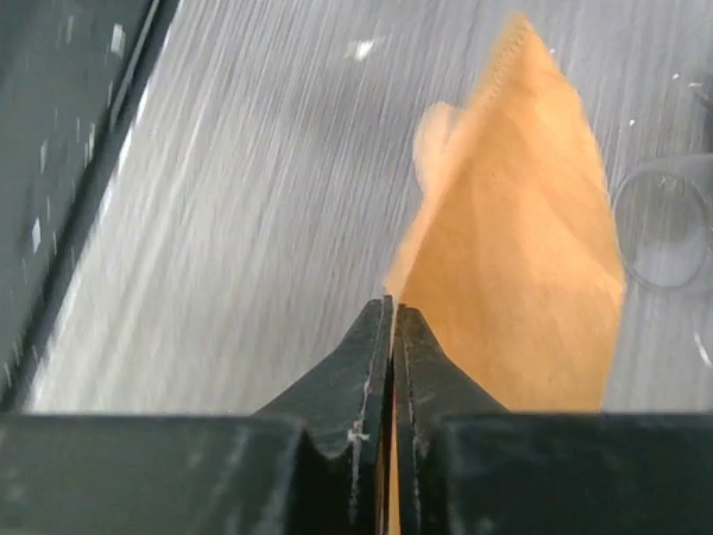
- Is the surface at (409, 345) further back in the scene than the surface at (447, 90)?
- No.
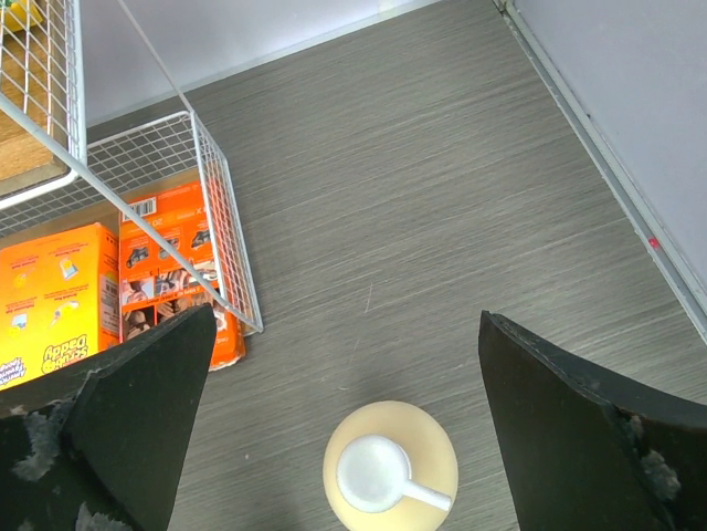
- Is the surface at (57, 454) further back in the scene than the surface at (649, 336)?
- No.
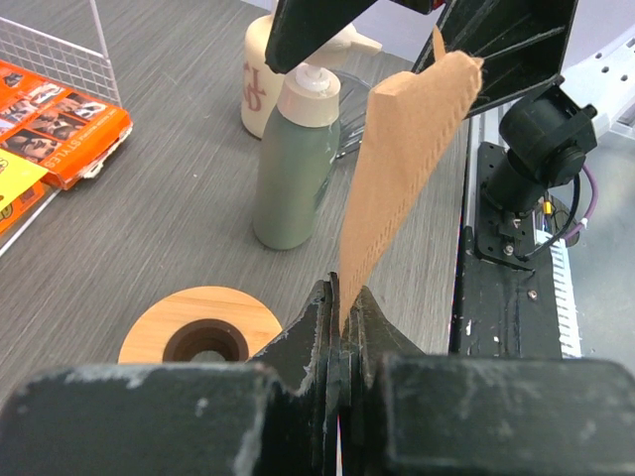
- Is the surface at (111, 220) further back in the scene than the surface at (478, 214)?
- No.
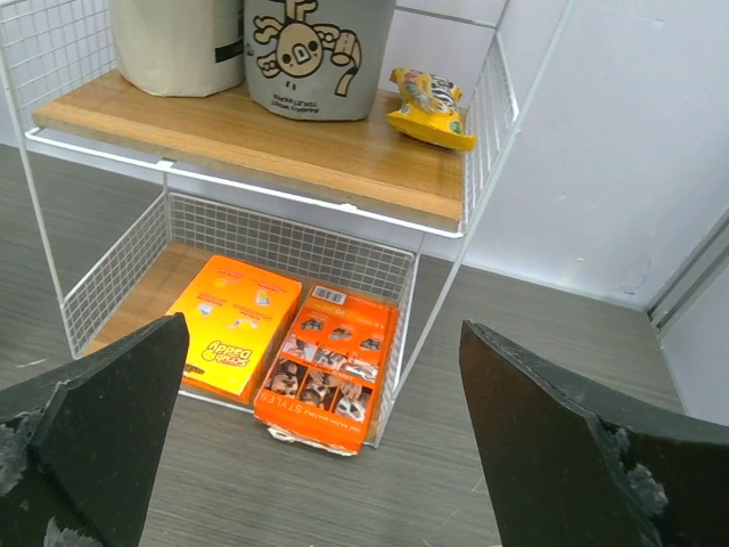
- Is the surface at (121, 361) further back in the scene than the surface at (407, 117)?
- No.
